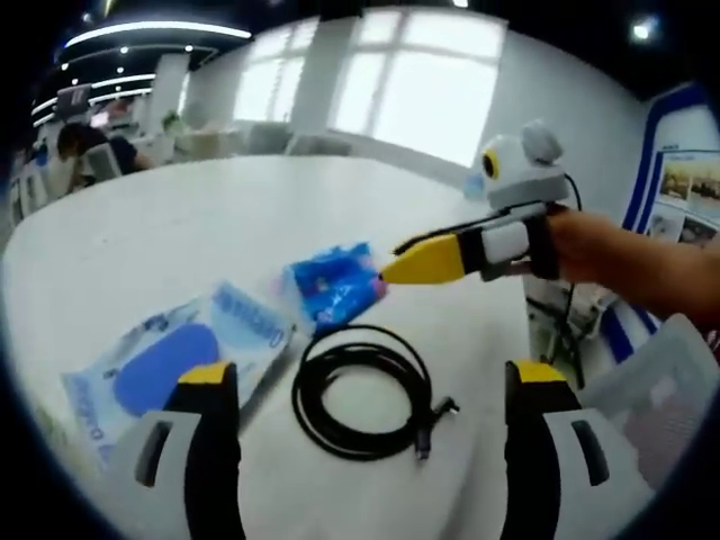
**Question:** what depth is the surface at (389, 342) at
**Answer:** Close to 0.7 ft.

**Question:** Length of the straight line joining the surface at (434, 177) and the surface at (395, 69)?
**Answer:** approx 4.2 ft

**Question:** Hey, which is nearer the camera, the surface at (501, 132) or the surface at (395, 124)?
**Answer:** Going with the surface at (501, 132).

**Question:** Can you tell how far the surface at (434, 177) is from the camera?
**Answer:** About 7.0 ft.

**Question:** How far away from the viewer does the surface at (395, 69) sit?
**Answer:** I'd estimate 6.2 ft.

